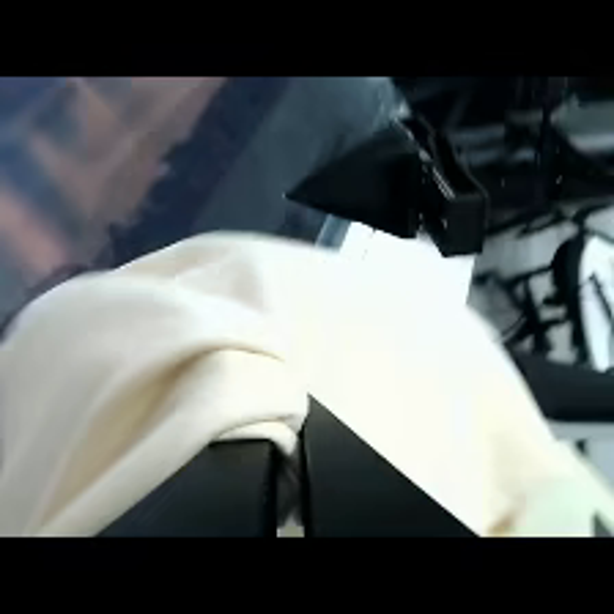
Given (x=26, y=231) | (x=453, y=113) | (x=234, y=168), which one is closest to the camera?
(x=26, y=231)

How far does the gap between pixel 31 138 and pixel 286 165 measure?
0.330m

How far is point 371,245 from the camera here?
861 mm

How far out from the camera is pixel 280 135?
792 millimetres

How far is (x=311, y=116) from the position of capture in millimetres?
847

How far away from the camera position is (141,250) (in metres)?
0.594

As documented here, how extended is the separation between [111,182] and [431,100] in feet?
3.864

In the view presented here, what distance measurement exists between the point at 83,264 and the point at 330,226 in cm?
35.8

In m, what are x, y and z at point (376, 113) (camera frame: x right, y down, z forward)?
(0.134, -0.301, 0.972)

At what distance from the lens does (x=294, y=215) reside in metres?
0.776

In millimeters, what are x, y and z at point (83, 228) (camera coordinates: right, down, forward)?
(-171, -75, 554)

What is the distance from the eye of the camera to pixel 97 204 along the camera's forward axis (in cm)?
56.9

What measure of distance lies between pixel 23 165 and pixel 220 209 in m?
0.214

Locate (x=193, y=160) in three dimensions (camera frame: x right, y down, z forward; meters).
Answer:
(-0.095, -0.160, 0.669)

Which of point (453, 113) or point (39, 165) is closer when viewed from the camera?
point (39, 165)

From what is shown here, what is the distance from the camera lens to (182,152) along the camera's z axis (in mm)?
661

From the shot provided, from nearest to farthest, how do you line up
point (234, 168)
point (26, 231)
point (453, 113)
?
1. point (26, 231)
2. point (234, 168)
3. point (453, 113)

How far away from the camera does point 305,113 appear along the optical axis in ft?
2.750

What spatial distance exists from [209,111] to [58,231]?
251 millimetres

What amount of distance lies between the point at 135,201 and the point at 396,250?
42.4cm

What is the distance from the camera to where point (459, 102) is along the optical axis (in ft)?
5.091

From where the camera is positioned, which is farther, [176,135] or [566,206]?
[566,206]

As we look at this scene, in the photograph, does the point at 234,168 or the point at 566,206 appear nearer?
the point at 234,168
